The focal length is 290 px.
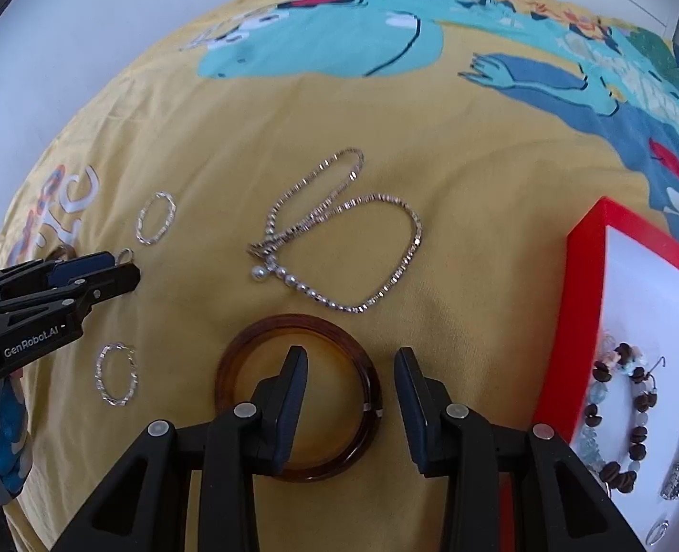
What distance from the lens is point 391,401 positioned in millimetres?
111

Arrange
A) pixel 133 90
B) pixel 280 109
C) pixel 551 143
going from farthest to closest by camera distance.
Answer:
pixel 133 90, pixel 280 109, pixel 551 143

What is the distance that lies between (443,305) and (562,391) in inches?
2.51

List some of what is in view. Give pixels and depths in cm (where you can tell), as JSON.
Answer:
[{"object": "red box", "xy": [577, 317], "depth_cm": 9.0}, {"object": "amber bangle", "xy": [371, 388]}, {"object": "chain", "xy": [343, 231]}]

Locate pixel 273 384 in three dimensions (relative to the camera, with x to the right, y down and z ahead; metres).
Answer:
(-0.022, 0.036, 0.092)

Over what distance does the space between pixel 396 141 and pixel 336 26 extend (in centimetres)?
25.8

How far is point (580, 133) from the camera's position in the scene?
0.481 feet

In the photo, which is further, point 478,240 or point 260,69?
point 260,69

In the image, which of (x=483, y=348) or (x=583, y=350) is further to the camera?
(x=483, y=348)

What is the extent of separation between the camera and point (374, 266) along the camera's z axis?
0.134 metres

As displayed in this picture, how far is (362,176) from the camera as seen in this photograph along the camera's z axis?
0.509ft

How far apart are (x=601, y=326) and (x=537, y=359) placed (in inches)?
1.48

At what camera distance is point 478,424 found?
0.067m

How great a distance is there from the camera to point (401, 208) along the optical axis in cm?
14.4

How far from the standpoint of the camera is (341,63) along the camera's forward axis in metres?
0.217

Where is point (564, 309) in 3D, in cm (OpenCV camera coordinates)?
(10.2, 1.5, 10.4)

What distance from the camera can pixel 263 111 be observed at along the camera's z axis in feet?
0.643

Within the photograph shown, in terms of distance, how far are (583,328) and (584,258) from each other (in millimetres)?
35
